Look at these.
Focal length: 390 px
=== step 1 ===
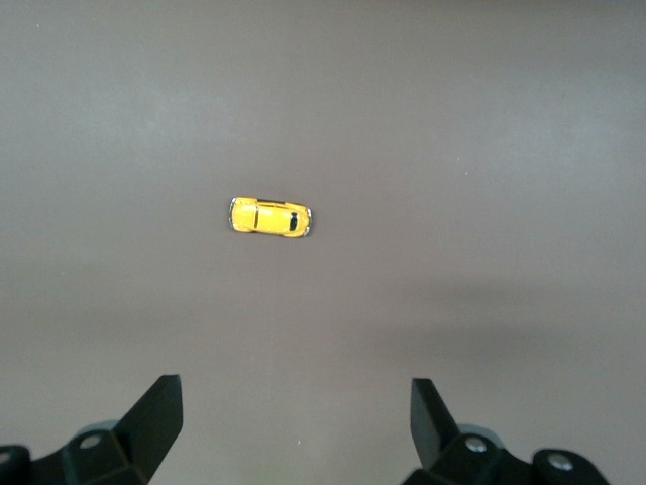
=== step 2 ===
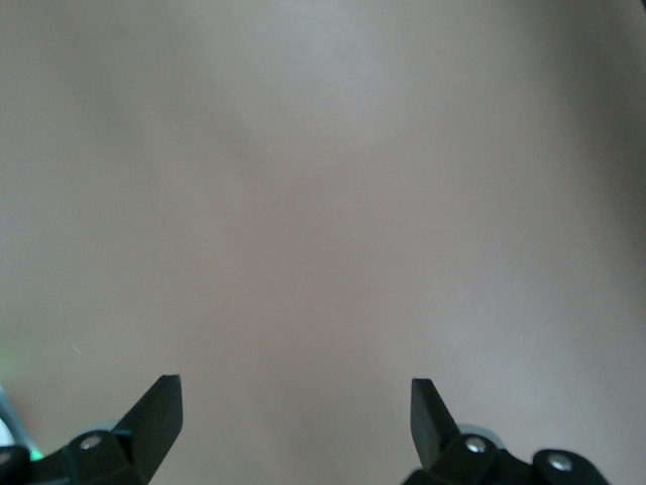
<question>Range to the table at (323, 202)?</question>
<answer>Depth: 47.1 centimetres.</answer>
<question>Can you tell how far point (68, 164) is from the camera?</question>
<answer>48.8 centimetres or so.</answer>
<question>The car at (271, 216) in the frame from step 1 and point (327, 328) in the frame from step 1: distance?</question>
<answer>It comes to 18.9 centimetres.</answer>
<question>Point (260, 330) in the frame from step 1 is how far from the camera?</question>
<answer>Around 57.9 centimetres.</answer>
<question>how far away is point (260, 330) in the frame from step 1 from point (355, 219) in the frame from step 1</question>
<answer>Roughly 21.5 centimetres in a straight line.</answer>
